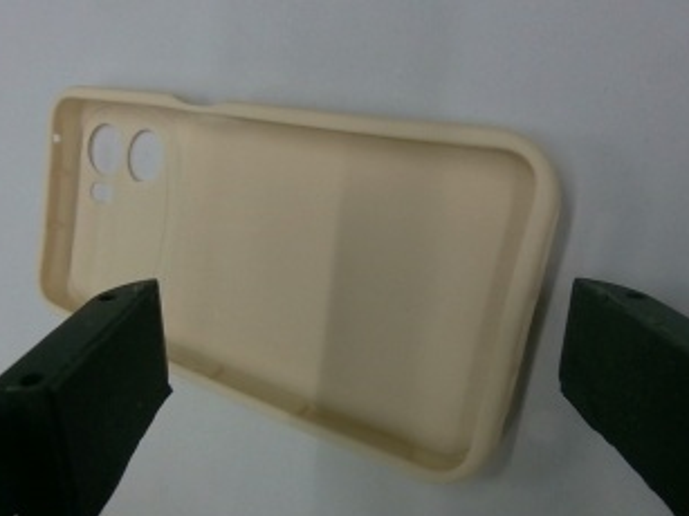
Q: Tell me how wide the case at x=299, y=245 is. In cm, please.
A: 8.5
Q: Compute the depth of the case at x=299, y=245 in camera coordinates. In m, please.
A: 0.138
